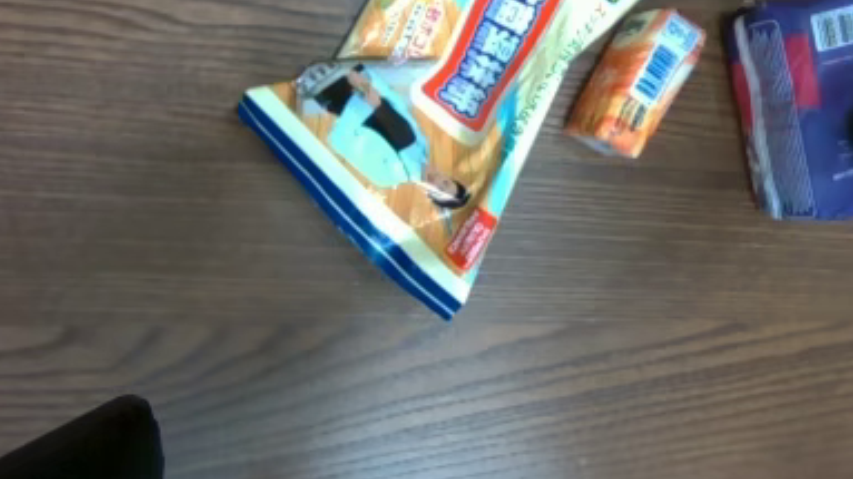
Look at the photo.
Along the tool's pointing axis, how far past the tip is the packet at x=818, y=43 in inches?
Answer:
11.3 inches
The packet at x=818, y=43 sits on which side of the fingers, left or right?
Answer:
right
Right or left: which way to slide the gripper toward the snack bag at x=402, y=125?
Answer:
left
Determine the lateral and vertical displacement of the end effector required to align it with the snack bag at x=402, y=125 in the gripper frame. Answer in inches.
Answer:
2.2 inches left, 2.0 inches down
